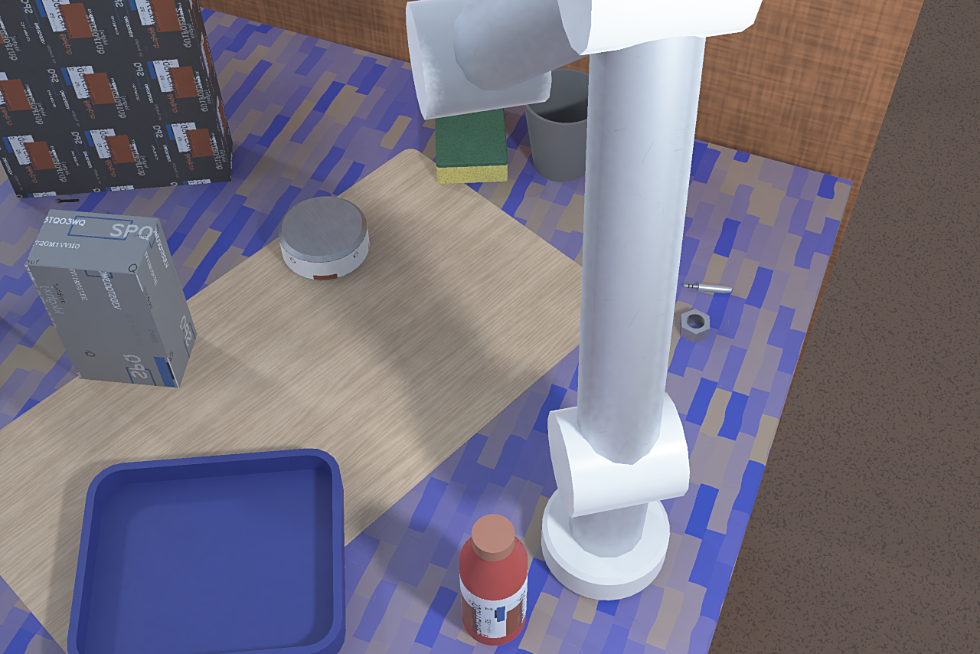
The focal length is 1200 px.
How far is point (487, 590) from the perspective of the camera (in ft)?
2.783

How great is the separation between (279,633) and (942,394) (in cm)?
146.1

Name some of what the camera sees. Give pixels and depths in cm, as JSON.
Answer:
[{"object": "can", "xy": [324, 238], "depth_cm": 113.4}, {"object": "tray", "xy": [213, 557], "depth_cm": 96.7}]

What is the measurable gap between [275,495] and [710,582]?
0.364m

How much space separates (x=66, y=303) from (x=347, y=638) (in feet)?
1.178

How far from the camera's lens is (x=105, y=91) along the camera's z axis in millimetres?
1120

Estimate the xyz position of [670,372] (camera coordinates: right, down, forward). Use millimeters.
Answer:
(163, 41, 1080)

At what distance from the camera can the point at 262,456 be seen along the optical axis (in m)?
0.998

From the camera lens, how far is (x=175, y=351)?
3.455ft

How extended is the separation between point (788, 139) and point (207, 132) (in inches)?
24.04

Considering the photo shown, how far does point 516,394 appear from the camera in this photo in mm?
1066

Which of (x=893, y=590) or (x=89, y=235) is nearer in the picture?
(x=89, y=235)

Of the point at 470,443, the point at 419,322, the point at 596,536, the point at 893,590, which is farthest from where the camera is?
the point at 893,590

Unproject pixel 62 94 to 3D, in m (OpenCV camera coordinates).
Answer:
(-0.399, -0.217, 1.117)

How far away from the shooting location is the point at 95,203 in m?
1.212

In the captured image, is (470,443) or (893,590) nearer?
(470,443)

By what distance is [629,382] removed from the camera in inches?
30.06

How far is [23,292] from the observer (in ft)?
3.744
